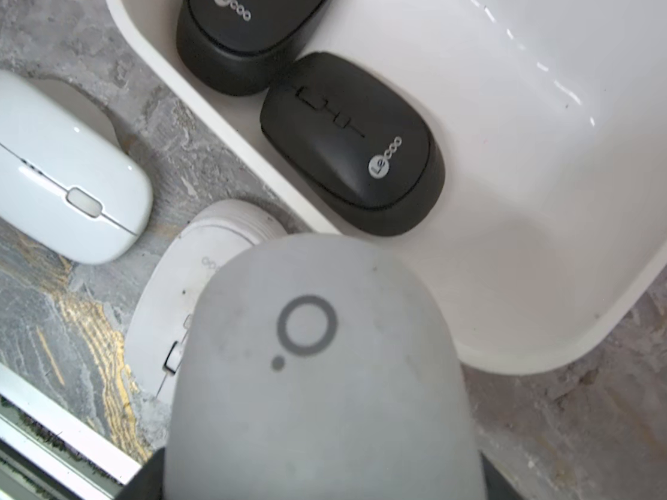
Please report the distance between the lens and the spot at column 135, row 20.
15.4 cm
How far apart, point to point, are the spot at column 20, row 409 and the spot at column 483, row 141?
27.8 cm
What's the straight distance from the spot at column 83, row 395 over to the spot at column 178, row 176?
11.7 cm
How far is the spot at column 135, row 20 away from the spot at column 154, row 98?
6.6 cm
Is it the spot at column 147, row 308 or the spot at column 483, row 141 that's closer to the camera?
the spot at column 147, row 308
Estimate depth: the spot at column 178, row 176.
21.4 cm
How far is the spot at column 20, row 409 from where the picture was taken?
20.5 cm
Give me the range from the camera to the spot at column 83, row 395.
20.6 cm
